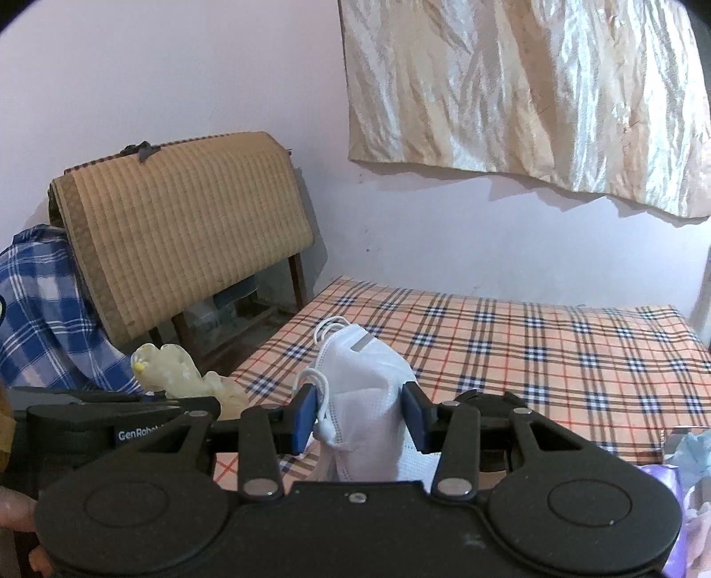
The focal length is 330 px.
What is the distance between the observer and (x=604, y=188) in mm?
716

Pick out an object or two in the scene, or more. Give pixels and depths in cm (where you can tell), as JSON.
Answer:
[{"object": "blue checked cloth", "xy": [40, 307]}, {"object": "folded white face mask", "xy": [365, 378], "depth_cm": 13.1}, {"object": "crumpled shiny cloth", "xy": [533, 94], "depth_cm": 69.1}]

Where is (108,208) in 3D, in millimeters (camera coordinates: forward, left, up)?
(574, 576, 239)

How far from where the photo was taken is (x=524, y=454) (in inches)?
2.51

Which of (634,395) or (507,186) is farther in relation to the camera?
(507,186)

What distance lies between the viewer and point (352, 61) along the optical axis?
2.688ft

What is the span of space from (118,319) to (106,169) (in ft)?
1.240

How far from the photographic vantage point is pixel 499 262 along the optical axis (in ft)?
3.266

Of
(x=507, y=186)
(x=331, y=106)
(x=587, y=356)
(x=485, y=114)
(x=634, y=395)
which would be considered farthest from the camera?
(x=331, y=106)

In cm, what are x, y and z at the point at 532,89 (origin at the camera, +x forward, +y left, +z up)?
(68.6, -49.4, 63.3)

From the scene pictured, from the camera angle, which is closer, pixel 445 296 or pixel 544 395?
pixel 544 395

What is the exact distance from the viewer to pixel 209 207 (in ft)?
2.588

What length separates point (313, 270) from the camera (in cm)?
134.7

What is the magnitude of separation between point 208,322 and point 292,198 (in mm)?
796

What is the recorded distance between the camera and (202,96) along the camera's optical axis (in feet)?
3.702

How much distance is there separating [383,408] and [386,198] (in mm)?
1041

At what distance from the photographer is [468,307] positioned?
62.6cm

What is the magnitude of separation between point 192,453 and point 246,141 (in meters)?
1.056
